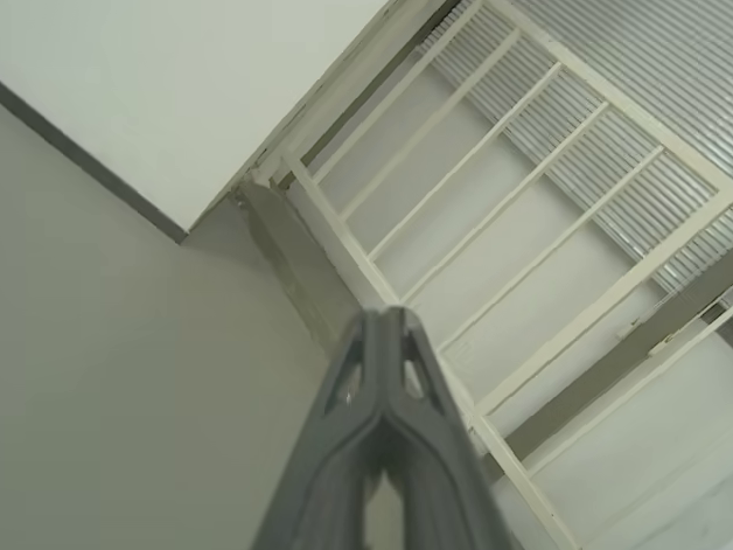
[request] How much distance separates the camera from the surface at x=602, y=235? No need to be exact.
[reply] 116 cm
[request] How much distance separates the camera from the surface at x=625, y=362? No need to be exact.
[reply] 111 cm
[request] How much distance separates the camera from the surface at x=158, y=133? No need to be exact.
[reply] 114 cm
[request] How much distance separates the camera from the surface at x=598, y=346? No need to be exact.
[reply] 114 cm
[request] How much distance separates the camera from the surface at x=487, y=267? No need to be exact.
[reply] 128 cm
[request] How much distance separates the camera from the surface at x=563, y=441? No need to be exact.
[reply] 114 cm
